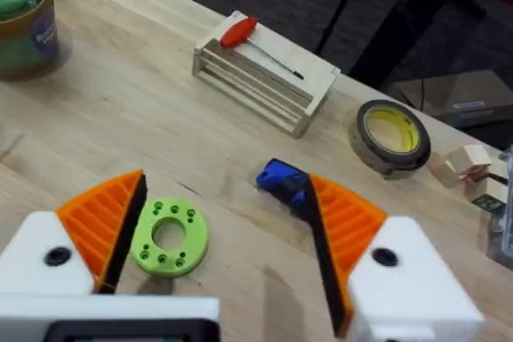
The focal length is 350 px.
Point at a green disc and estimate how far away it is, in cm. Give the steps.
Position in the image: (163, 262)
Opposite edges: (161, 276), (181, 199)
Apparent size = sqrt((181 - 161)^2 + (276 - 199)^2) = 80 px
Real size ≈ 8.6 cm
Depth = focal length * real size / apparent size = 350 * 8.6 / 80 = 37.6 cm
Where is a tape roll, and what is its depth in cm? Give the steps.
Position in the image: (387, 131)
Opposite edges: (359, 108), (418, 167)
Apparent size = sqrt((418 - 359)^2 + (167 - 108)^2) = 83 px
Real size ≈ 11.3 cm
Depth = focal length * real size / apparent size = 350 * 11.3 / 83 = 47.7 cm
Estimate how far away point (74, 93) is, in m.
0.474
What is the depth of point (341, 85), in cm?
55.9
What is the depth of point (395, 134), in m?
0.522
